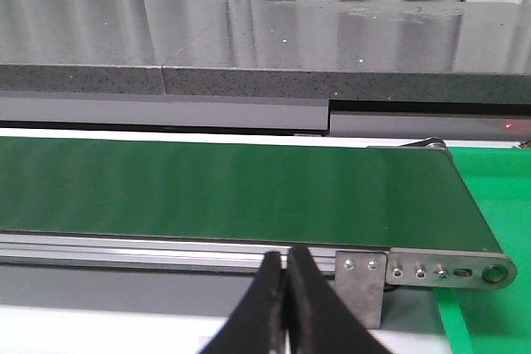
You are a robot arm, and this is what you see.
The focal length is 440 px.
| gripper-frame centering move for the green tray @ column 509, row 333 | right: 154 mm, down: 148 mm |
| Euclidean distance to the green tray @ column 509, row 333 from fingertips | 260 mm |
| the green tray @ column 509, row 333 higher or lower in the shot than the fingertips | lower |
